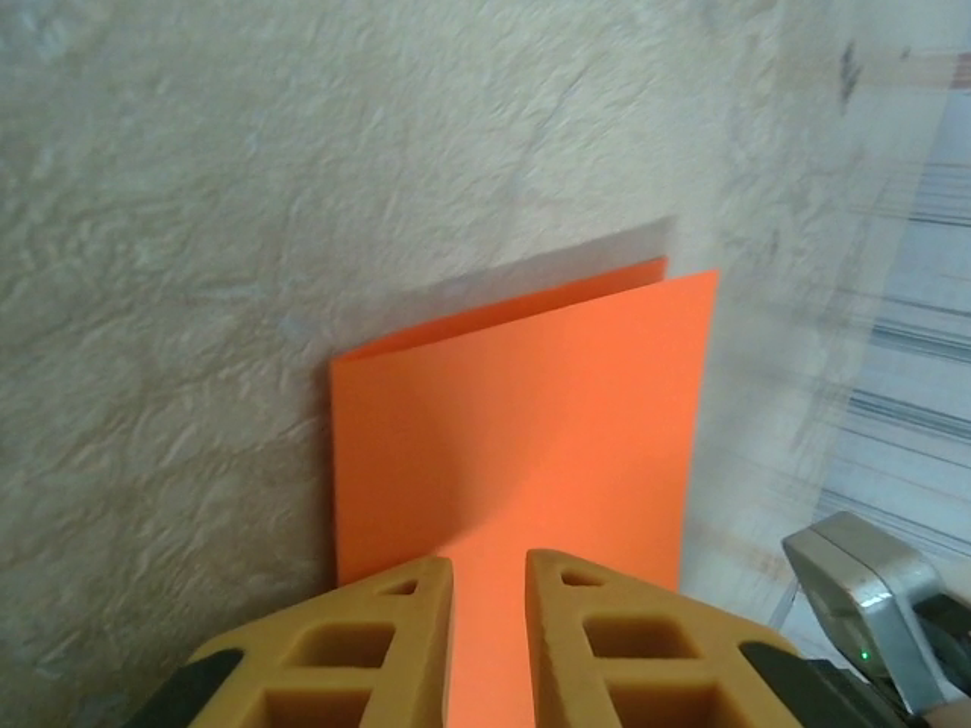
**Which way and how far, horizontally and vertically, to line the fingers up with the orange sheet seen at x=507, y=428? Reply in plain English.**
Go 4 millimeters to the right and 18 millimeters up.

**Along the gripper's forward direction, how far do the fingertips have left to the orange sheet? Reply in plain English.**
Roughly 15 millimeters.

